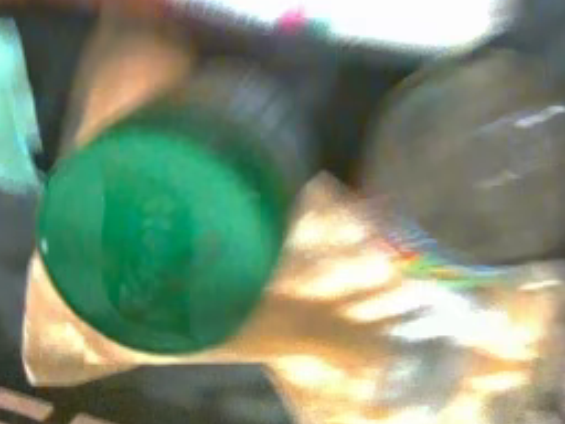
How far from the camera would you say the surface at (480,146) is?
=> 10 in
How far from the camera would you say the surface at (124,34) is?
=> 11 in
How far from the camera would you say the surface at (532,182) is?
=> 10 in
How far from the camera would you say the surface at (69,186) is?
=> 7 in
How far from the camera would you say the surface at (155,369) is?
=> 12 in
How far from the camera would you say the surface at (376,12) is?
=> 8 in
